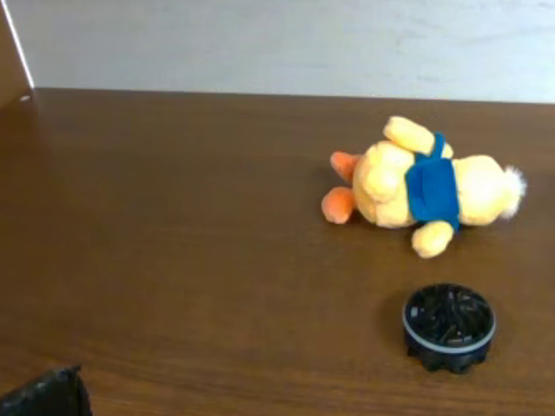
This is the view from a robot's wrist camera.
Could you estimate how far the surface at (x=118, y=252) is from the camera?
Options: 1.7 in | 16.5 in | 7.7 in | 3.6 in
16.5 in
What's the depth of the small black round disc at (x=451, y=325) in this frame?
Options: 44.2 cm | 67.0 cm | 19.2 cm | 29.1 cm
29.1 cm
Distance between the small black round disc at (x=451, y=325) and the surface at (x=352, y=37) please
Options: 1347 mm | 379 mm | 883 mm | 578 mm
379 mm
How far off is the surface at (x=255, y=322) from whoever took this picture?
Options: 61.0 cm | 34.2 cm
34.2 cm
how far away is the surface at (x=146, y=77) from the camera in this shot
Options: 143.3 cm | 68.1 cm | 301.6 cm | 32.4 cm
68.1 cm
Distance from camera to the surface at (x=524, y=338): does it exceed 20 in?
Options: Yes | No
No
